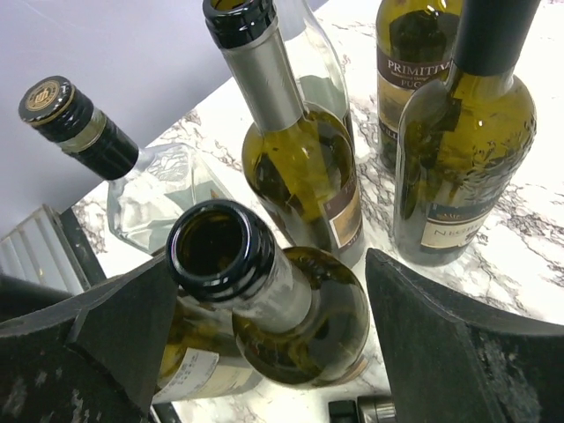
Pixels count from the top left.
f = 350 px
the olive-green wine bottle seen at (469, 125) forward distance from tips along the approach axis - 6.9 cm
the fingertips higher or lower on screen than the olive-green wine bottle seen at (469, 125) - lower
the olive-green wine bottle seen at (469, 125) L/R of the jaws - right
